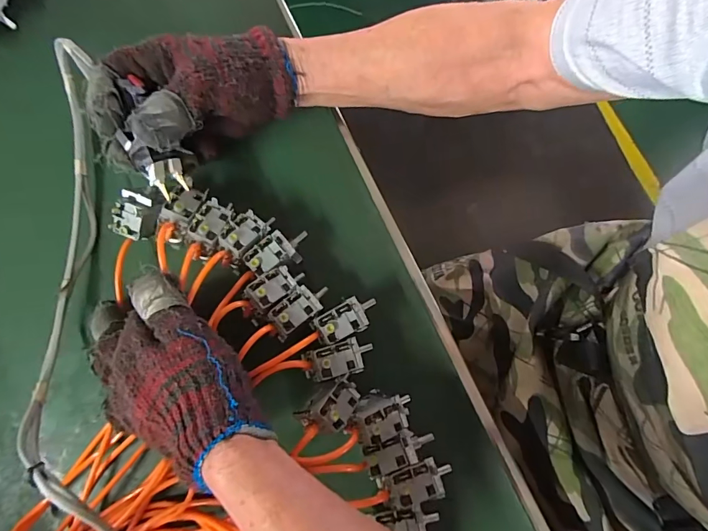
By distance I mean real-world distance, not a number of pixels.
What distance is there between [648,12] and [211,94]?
10.91 inches

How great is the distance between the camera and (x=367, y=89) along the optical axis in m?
0.349

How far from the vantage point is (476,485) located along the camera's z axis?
1.152 ft

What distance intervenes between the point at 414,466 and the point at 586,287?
23.1 centimetres

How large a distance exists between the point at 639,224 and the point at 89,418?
1.806ft

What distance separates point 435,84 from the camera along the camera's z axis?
34.3 centimetres

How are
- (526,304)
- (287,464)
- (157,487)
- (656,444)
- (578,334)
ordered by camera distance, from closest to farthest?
(287,464), (656,444), (157,487), (578,334), (526,304)

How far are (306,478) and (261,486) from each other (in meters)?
0.028

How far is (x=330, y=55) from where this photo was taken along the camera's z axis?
0.336 metres

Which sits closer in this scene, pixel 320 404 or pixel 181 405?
pixel 181 405

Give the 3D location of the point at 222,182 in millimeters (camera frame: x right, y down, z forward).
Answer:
(-121, -76, 377)

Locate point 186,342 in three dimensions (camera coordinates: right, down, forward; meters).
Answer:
(-0.108, 0.050, 0.266)

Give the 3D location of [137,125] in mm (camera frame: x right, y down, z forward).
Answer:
(-152, -99, 289)

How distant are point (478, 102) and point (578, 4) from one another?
0.100 m

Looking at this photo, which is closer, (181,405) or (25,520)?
(181,405)

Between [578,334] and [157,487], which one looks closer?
[157,487]

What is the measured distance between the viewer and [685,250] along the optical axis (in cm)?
20.1

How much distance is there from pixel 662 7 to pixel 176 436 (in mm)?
362

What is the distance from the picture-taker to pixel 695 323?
206 mm

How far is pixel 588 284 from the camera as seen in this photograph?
385 millimetres

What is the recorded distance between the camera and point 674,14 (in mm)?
212

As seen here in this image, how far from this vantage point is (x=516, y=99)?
1.154 ft

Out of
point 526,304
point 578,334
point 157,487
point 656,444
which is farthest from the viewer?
point 526,304
